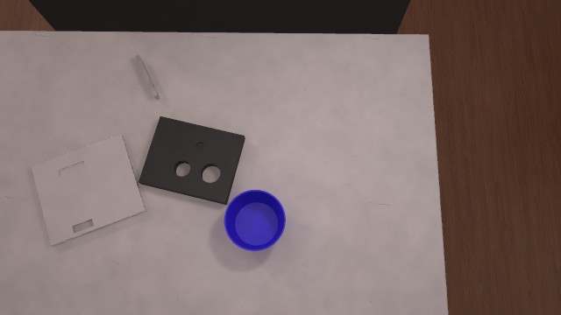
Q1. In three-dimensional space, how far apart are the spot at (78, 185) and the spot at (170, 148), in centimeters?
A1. 20.6 centimeters

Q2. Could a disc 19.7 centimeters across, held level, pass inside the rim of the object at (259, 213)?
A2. No

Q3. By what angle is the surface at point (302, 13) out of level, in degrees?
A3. 90°

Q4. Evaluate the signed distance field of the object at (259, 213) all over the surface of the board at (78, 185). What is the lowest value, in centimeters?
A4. 17.5 centimeters

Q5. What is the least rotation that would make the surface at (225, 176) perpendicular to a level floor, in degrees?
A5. 90°

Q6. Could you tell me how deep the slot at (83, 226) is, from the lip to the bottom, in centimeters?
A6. 1.0 centimeters

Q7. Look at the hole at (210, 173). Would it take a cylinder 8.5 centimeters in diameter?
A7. No

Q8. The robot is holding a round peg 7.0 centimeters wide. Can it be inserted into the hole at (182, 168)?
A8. No

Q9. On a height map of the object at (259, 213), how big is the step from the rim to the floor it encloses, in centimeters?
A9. 5.5 centimeters

